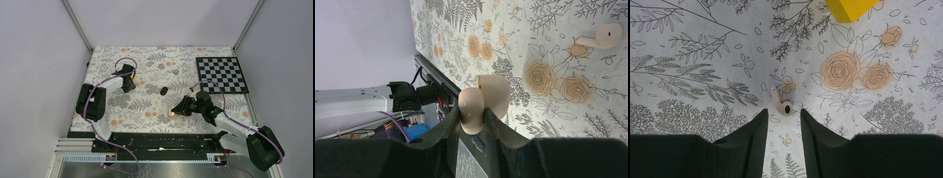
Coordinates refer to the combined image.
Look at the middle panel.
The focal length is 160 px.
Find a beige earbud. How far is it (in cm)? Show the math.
Pixel: (603, 37)
Endpoints: (596, 30), (606, 49)
Span in the image = sqrt((606 - 596)^2 + (49 - 30)^2) = 21 px
Actual span ≈ 1.6 cm
Depth = focal length * actual span / span in the image = 160 * 1.6 / 21 = 12.2 cm
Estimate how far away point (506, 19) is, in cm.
21.0
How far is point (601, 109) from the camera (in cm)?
14.0
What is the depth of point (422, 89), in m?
0.502
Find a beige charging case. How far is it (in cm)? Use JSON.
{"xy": [483, 100], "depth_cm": 13.2}
